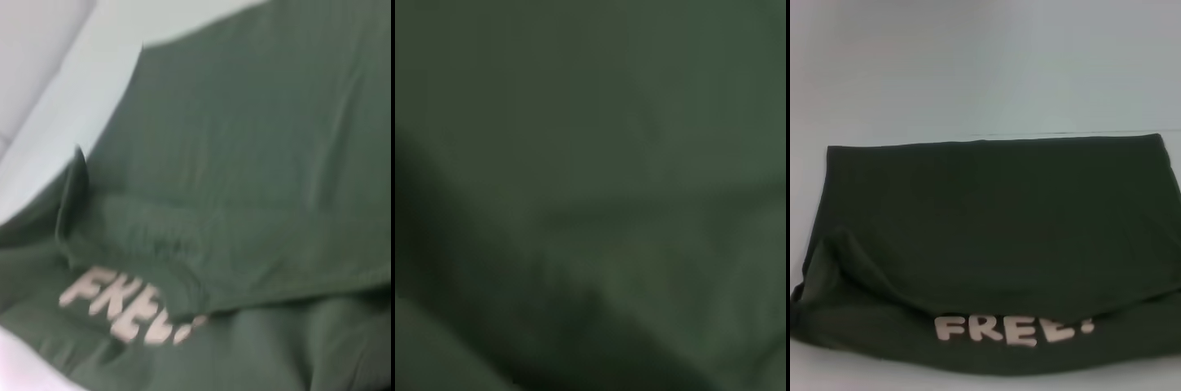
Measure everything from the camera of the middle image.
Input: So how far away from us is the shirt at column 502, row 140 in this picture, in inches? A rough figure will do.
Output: 13 inches, roughly.
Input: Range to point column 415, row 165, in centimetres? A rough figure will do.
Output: It's 30 centimetres away.
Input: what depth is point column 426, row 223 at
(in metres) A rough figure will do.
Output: That's 0.30 metres.
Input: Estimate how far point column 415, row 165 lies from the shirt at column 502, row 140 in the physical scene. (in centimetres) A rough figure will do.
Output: ~4 centimetres
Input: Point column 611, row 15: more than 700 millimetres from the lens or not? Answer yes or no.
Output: no
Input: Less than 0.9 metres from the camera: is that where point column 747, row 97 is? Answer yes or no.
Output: yes
